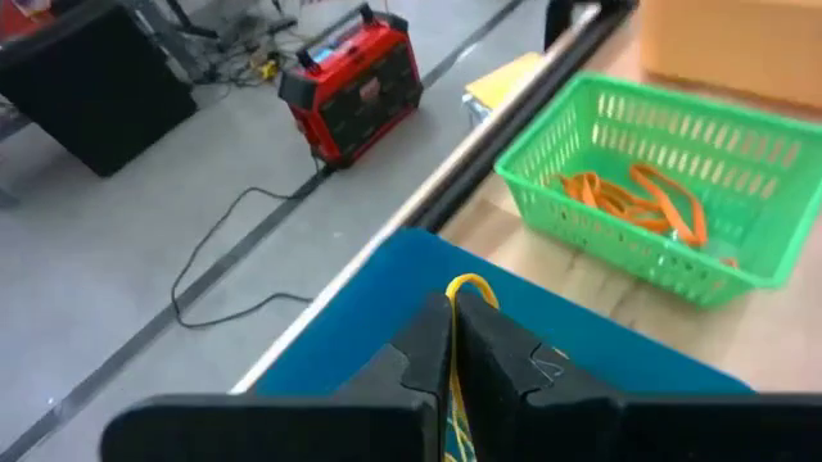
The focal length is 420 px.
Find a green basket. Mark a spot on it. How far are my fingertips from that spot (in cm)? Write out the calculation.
Where the fingertips would meet: pixel (453, 307), depth ≈ 11.0 cm
Green basket: pixel (740, 154), depth ≈ 25.2 cm
Forward = object depth - fingertip depth = 25.2 - 11.0 = 14.2 cm
Right of the fingertips ≈ 18.9 cm
Down from the fingertips ≈ -6.8 cm
Distance = √(forward² + right² + down²) = √(14.2² + 18.9² + (-6.8)²) = 24.6 cm
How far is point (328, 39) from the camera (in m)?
1.500
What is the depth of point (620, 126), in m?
0.294
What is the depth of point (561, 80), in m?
0.365
